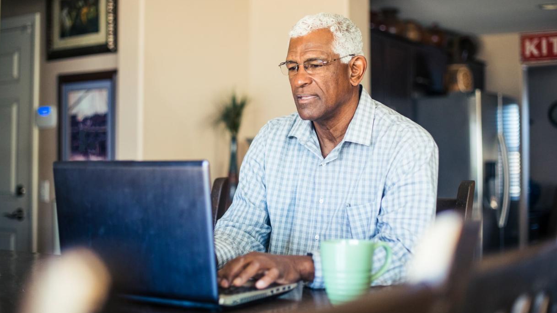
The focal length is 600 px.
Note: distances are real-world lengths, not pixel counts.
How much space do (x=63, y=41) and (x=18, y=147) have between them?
0.79 metres

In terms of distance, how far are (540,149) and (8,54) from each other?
5.64 meters

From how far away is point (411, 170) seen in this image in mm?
1288

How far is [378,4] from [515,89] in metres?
2.25

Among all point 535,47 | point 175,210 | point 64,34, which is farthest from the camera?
point 535,47

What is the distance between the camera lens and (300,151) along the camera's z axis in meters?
1.58

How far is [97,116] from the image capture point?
371 centimetres

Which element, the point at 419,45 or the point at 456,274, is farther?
the point at 419,45

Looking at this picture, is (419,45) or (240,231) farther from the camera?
(419,45)

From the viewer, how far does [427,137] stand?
1375 mm

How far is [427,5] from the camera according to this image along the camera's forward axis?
5216mm

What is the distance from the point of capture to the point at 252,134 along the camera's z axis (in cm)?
434

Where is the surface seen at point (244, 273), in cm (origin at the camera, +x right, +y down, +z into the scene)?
(-5, 19, 96)

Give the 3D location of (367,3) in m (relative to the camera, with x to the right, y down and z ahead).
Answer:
(0.60, -1.03, 4.07)

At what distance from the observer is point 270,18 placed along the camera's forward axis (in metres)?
4.22

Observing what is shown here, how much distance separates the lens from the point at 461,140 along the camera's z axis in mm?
4832

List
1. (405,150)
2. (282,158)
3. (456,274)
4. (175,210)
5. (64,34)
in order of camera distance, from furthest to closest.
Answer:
(64,34)
(282,158)
(405,150)
(175,210)
(456,274)

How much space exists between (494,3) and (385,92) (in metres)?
1.41

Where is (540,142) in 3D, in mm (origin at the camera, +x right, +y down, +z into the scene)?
(3008, -163, 6946)

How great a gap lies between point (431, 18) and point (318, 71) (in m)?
4.56

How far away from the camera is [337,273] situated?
0.87m

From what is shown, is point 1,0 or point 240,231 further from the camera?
point 1,0

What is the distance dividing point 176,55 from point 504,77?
4.20 meters
